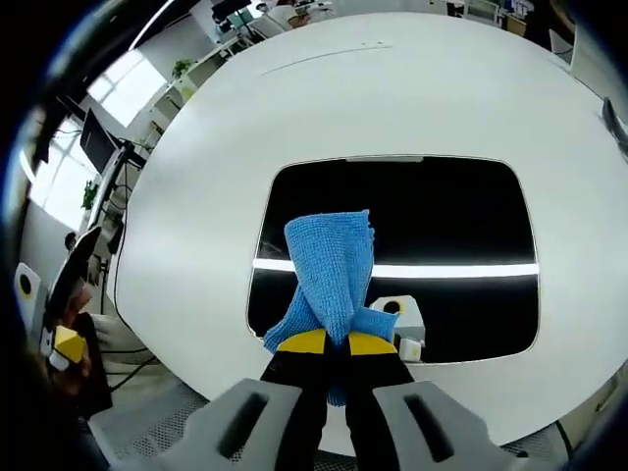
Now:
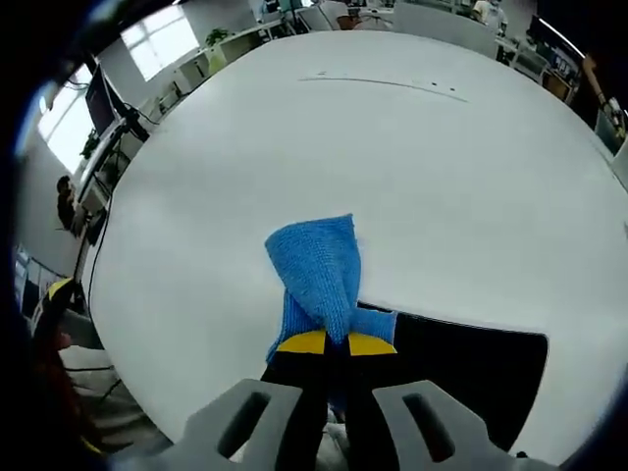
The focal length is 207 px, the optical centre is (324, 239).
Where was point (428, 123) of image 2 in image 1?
[359, 65]
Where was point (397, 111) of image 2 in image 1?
[335, 66]
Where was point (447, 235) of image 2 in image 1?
[379, 114]
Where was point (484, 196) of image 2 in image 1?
[408, 90]
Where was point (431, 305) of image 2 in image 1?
[375, 152]
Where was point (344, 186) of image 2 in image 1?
[300, 115]
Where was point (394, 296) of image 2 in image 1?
[344, 154]
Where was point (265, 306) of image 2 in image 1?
[255, 195]
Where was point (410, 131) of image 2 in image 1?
[345, 74]
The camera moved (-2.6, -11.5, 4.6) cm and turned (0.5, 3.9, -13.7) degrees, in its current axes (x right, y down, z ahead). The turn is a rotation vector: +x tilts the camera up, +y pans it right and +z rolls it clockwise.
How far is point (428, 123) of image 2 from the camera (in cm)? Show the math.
Same point in image 1: (359, 65)
Lens distortion: too large to triangulate
Depth ≈ 20.9 cm
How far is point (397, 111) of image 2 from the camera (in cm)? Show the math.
Same point in image 1: (335, 66)
Lens distortion: too large to triangulate
Depth ≈ 22.4 cm
